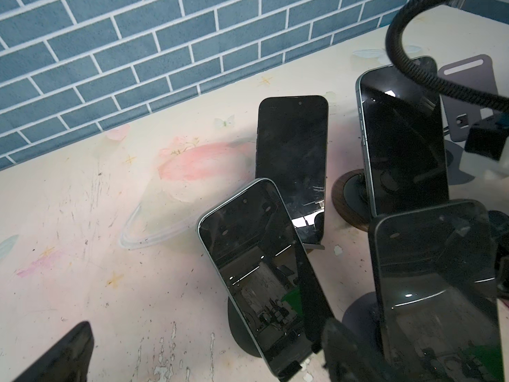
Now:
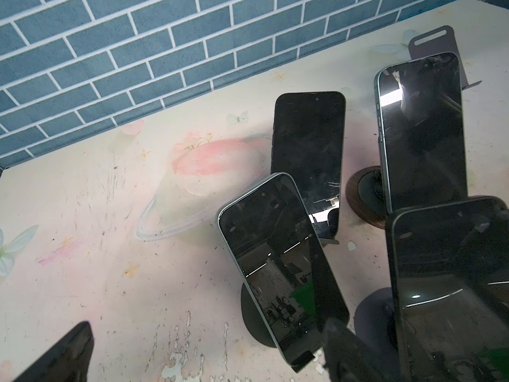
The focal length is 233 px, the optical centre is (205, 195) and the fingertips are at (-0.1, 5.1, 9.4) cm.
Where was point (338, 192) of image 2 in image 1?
[323, 196]
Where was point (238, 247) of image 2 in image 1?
[220, 257]
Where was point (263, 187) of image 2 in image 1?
[245, 193]
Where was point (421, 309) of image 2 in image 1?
[410, 307]
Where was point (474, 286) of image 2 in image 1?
[459, 284]
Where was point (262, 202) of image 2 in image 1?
[246, 208]
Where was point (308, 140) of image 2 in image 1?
[292, 144]
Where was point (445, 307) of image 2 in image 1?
[433, 304]
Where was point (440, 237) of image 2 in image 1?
[425, 237]
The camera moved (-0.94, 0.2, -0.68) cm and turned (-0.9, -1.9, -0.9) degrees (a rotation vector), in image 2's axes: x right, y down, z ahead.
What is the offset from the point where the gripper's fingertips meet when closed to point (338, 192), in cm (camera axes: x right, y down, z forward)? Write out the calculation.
In image 1: (323, 196)
Lens distortion: small
With the camera's turn undone = (323, 196) rotated by (0.9, 1.9, 0.9) degrees = (333, 194)
Shift in x = 333 - 338 = -5 px, too small to triangulate
Depth by eye ≈ 24.4 cm
Right of the camera = (x - centre x) × depth / focal length = (338 - 205) × 24.4 / 233 = 13.9 cm
Down from the camera = (y - centre y) × depth / focal length = (192 - 195) × 24.4 / 233 = -0.3 cm
From the fingertips = (right, down, depth) - fingertips = (13.9, -0.3, 24.4) - (-0.1, 5.1, 9.4) = (14.0, -5.4, 15.0) cm
Is that point where the fingertips would close? no
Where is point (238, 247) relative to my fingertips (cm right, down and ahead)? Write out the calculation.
In image 1: (220, 257)
Lens distortion: small
With the camera's turn undone = (220, 257) rotated by (0.9, 1.9, 0.9) degrees = (227, 254)
Shift in x = 227 - 238 = -11 px
Pixels from centre = 227 - 205 = 22 px
Depth = (focal length × move right - pixels from centre × move ahead) / shift = (233 × (-0.94) - 22 × (-0.68)) / (-11) = (-219.02 - (-14.96)) / (-11) = -204.06 / (-11) = 18.6 cm
Right of the camera ≈ 2.6 cm
Down from the camera ≈ 3.9 cm
From the fingertips = (right, down, depth) - fingertips = (2.6, 3.9, 18.6) - (-0.1, 5.1, 9.4) = (2.7, -1.2, 9.2) cm
Is that point where the fingertips would close? no
